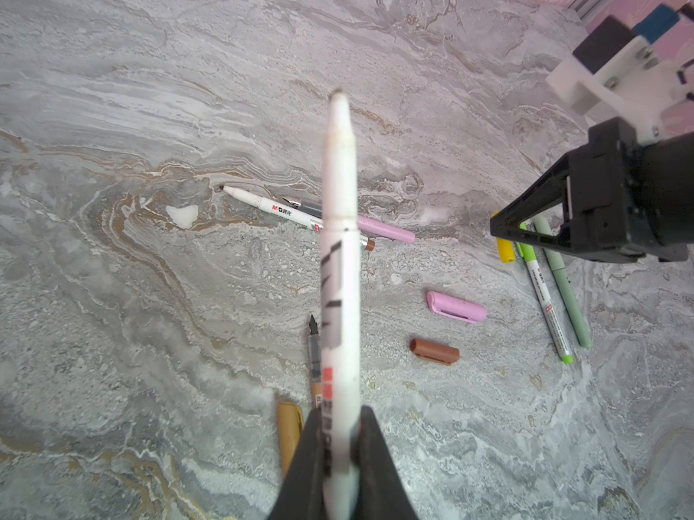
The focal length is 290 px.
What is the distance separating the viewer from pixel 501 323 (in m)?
0.289

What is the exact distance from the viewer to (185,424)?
0.182m

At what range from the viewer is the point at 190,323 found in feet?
0.649

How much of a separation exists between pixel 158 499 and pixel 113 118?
24.3cm

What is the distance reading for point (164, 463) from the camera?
173mm

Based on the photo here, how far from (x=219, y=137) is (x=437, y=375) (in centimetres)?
26.1

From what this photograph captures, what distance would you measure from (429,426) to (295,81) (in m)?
0.314

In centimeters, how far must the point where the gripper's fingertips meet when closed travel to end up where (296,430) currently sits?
11.7

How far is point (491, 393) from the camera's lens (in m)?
0.263

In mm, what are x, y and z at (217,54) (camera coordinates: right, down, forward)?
(-118, -176, 263)

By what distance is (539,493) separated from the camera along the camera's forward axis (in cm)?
25.2

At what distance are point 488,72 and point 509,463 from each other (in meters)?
0.436

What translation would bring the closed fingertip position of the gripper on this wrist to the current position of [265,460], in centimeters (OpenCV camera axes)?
(-5.1, 7.2, 9.6)

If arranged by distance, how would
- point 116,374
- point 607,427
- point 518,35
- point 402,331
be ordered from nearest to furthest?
point 116,374 → point 402,331 → point 607,427 → point 518,35

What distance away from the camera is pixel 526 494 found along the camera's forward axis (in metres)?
0.247

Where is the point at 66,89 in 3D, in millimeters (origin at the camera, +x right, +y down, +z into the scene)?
(-207, -118, 211)

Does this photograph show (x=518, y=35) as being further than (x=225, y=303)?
Yes

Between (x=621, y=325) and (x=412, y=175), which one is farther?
(x=621, y=325)

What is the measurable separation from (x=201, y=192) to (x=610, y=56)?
0.291 metres

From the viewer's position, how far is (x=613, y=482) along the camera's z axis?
0.281m

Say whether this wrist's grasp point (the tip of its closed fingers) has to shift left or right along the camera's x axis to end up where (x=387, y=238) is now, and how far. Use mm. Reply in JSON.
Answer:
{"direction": "right", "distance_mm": 39}

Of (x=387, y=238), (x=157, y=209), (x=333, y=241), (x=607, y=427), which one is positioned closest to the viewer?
(x=333, y=241)

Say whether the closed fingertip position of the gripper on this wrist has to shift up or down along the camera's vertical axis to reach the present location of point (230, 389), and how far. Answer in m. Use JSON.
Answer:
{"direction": "down", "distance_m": 0.031}

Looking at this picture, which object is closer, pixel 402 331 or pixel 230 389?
pixel 230 389

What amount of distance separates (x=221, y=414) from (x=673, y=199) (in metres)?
0.281

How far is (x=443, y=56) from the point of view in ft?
1.246

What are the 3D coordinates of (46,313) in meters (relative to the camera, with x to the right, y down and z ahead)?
(-0.180, 0.030, 0.173)
